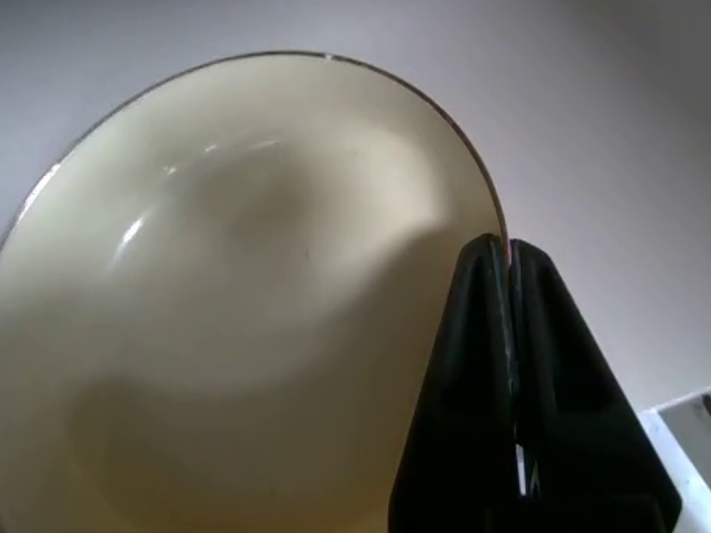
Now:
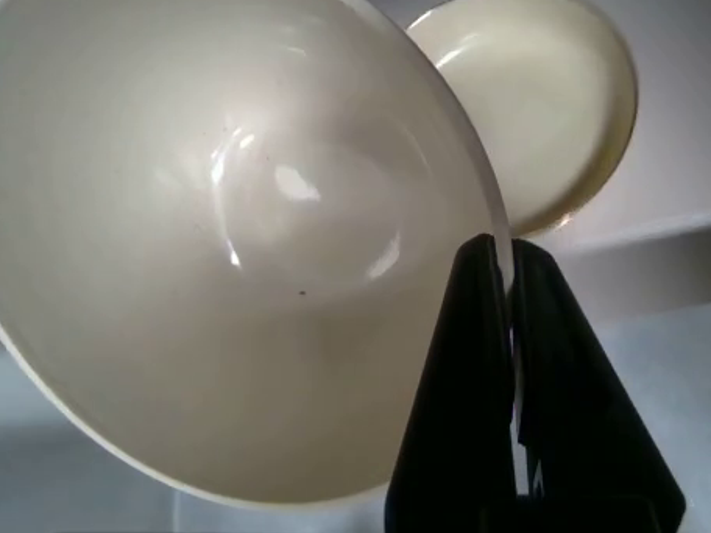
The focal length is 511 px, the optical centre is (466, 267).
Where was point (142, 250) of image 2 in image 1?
out of view
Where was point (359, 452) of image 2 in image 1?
out of view
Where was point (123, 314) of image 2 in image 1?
out of view
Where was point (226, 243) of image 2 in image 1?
out of view
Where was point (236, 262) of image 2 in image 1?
out of view
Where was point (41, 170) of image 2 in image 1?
out of view
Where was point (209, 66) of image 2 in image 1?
out of view
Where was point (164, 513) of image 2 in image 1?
out of view
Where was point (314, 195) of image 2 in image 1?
out of view
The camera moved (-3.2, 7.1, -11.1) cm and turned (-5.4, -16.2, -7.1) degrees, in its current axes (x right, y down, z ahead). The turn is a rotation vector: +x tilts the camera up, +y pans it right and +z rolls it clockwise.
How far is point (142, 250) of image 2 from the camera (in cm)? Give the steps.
Same point in image 1: out of view, so can't triangulate
Estimated depth ≈ 17.4 cm
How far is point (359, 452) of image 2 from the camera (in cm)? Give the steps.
Same point in image 1: out of view, so can't triangulate
Estimated depth ≈ 15.8 cm
